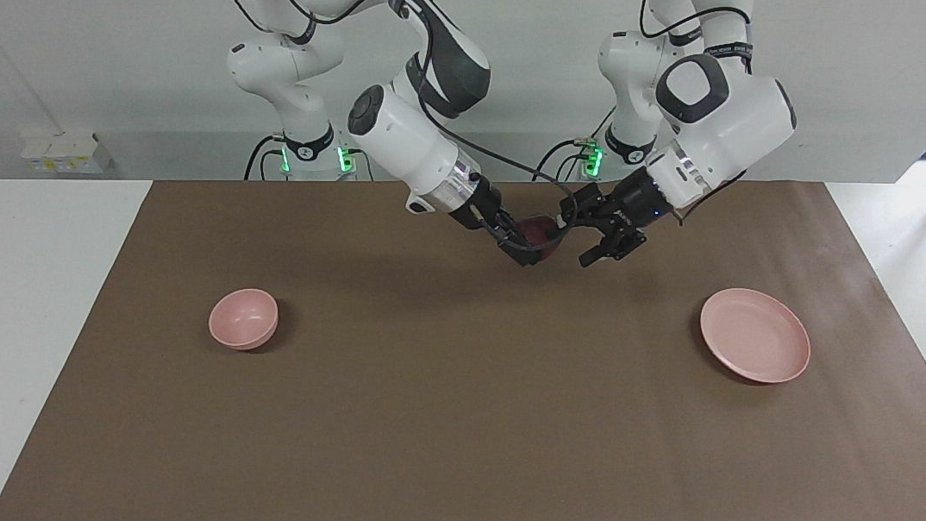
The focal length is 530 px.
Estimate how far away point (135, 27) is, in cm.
158.4
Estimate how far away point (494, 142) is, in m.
1.954
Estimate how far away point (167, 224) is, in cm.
114.6
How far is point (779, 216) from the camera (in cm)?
118.4
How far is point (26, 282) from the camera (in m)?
1.052
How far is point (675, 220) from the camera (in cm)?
117.1
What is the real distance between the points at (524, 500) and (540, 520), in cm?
3.6
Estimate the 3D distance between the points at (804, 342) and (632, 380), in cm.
33.6
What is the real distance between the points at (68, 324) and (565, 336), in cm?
93.6
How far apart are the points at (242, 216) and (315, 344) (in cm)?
38.1
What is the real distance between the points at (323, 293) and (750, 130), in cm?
77.0
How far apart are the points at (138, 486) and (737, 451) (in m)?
0.965
